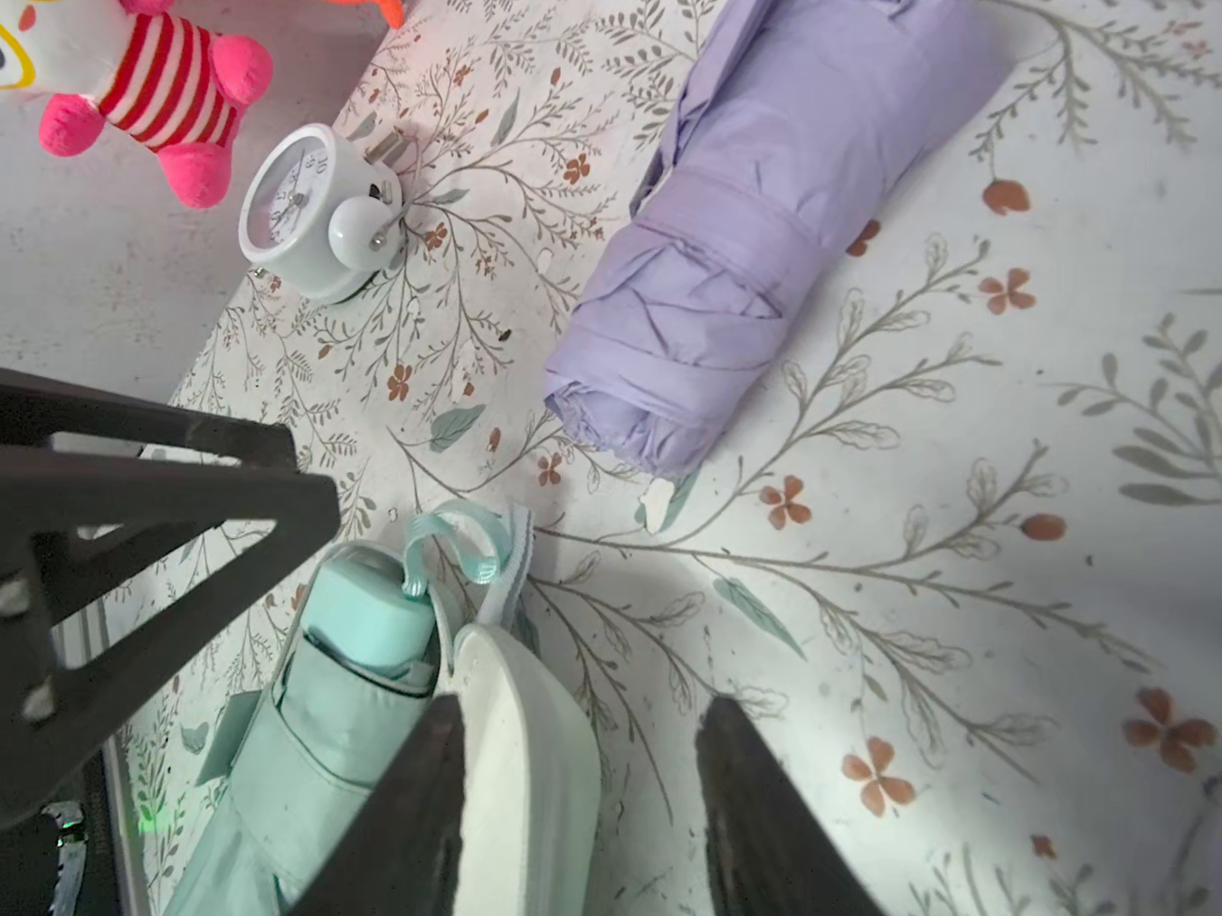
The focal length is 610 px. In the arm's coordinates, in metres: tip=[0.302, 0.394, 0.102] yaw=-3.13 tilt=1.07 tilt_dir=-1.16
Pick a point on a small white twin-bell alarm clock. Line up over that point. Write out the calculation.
Small white twin-bell alarm clock: at (321, 213)
Spot straight below the gripper: (773, 733)
Gap right in the image ≈ -0.185 m
Gap up in the image ≈ 0.216 m
Image right, in the arm's axes = (cos(yaw), sin(yaw)) = (cos(-3.13), sin(-3.13)) = (-1.000, -0.012)
Image up, in the arm's axes = (-sin(yaw), cos(yaw)) = (0.012, -1.000)
Move = gap right × image right + gap up × image up = -0.185 × (-1.000, -0.012) + 0.216 × (0.012, -1.000) = (0.188, -0.214) m
Target = tip + move = (0.302, 0.394) + (0.188, -0.214) = (0.490, 0.180) m
Length of the move = √(0.188² + (-0.214)²) = 0.285 m
Already lined up (within 0.02 m)? 0.285 ≥ 0.02, so no
